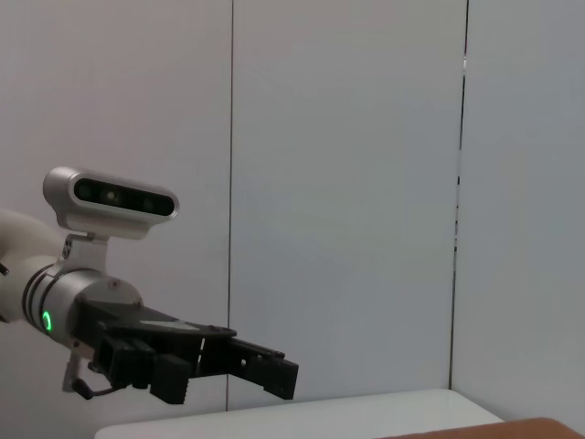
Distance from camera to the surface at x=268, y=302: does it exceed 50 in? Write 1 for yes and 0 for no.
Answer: 0
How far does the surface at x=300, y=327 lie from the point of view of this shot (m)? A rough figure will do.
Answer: About 1.01 m.
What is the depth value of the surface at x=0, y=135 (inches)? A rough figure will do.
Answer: About 33 in.
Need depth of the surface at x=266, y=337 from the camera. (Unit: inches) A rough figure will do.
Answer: About 39 in.
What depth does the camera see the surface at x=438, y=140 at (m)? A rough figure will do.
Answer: About 1.02 m.
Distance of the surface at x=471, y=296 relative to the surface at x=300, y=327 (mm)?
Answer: About 325 mm.
